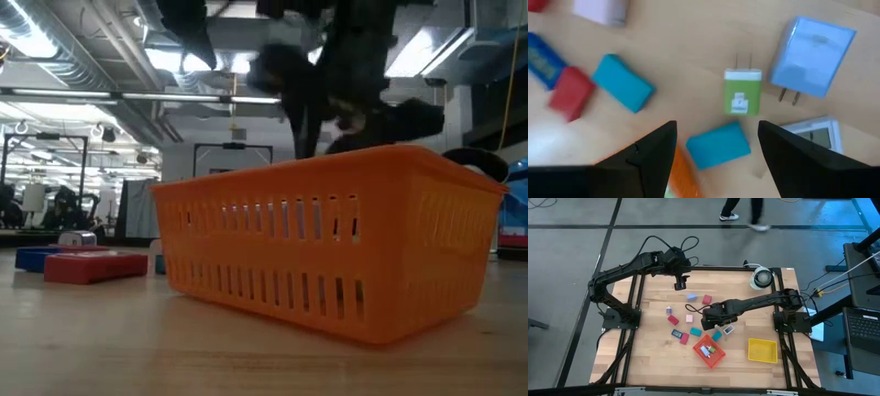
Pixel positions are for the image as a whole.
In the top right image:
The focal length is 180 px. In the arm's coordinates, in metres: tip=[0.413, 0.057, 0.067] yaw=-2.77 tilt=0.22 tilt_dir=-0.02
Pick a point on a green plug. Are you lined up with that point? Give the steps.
Green plug: at (742, 90)
Where the gripper would land: (727, 103)
Offset right in the image ≈ 0.013 m
Offset up in the image ≈ 0.013 m
Image right, in the arm's axes = (cos(yaw), sin(yaw)) = (cos(-2.77), sin(-2.77)) = (-0.932, -0.363)
Image up, in the arm's axes = (-sin(yaw), cos(yaw)) = (0.363, -0.932)
Move = offset right × image right + offset up × image up = 0.013 × (-0.932, -0.363) + 0.013 × (0.363, -0.932) = (-0.007, -0.017) m
New position = tip + move = (0.413, 0.057) + (-0.007, -0.017) = (0.406, 0.040) m
Length of the move = √((-0.007)² + (-0.017)²) = 0.018 m
Lined up (within 0.02 m)? 0.018 < 0.02, so yes
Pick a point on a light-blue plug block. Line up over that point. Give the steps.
Light-blue plug block: at (811, 55)
Where the gripper would land: (727, 103)
Offset right in the image ≈ 0.065 m
Offset up in the image ≈ 0.042 m
Image right, in the arm's axes = (cos(yaw), sin(yaw)) = (cos(-2.77), sin(-2.77)) = (-0.932, -0.363)
Image up, in the arm's axes = (-sin(yaw), cos(yaw)) = (0.363, -0.932)
Move = offset right × image right + offset up × image up = 0.065 × (-0.932, -0.363) + 0.042 × (0.363, -0.932) = (-0.045, -0.063) m
New position = tip + move = (0.413, 0.057) + (-0.045, -0.063) = (0.368, -0.006) m
Length of the move = √((-0.045)² + (-0.063)²) = 0.077 m
Already lined up (within 0.02 m)? 0.077 ≥ 0.02, so no
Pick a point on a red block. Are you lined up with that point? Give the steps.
Red block: at (570, 94)
Where the gripper would land: (727, 103)
Offset right in the image ≈ -0.182 m
Offset up in the image ≈ -0.005 m (measured in the arm's xy plane; from this camera angle, the point appears above the landing spot)
Image right, in the arm's axes = (cos(yaw), sin(yaw)) = (cos(-2.77), sin(-2.77)) = (-0.932, -0.363)
Image up, in the arm's axes = (-sin(yaw), cos(yaw)) = (0.363, -0.932)
Move = offset right × image right + offset up × image up = -0.182 × (-0.932, -0.363) + (-0.005) × (0.363, -0.932) = (0.168, 0.071) m
New position = tip + move = (0.413, 0.057) + (0.168, 0.071) = (0.581, 0.128) m
Length of the move = √(0.168² + 0.071²) = 0.182 m
Lined up (within 0.02 m)? 0.182 ≥ 0.02, so no
